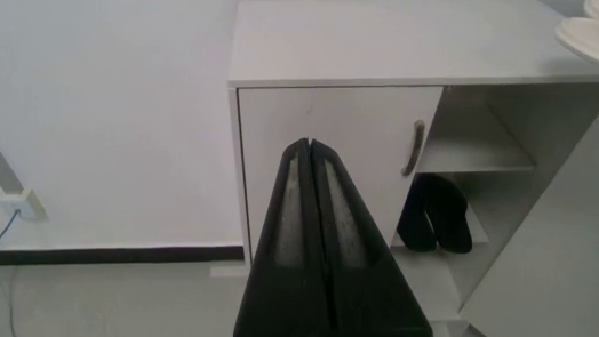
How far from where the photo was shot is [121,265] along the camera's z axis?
3.540 feet

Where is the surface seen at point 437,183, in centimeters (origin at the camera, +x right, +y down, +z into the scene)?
(31.1, 3.4, 86.6)

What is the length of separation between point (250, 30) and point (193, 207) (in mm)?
565

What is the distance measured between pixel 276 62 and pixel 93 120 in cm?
50.6

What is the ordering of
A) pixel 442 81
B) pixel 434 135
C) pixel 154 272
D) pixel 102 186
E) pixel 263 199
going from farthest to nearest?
pixel 154 272 > pixel 102 186 > pixel 434 135 > pixel 263 199 > pixel 442 81

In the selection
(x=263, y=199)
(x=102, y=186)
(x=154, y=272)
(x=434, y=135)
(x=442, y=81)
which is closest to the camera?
(x=442, y=81)

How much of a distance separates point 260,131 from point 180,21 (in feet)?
1.040

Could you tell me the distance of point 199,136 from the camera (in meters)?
0.801

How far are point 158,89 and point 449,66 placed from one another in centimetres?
52.9

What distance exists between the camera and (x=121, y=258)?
1.063 m

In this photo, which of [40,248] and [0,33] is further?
[40,248]

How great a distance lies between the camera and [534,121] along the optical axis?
651 millimetres

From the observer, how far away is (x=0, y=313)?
3.182 ft

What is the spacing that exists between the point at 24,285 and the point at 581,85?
136.3 cm

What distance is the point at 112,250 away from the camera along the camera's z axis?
3.405ft

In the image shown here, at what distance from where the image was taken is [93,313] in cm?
98.2

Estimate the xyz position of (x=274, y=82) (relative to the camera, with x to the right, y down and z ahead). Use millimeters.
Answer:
(-28, -96, 419)

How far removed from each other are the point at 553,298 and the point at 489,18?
1.652ft

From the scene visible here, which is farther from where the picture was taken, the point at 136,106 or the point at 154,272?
the point at 154,272

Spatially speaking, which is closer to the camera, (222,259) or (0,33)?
(0,33)

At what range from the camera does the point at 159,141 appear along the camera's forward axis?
802mm

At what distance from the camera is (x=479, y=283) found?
2.605ft

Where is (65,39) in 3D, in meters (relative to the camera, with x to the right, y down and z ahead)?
(-0.417, -0.230, 0.639)
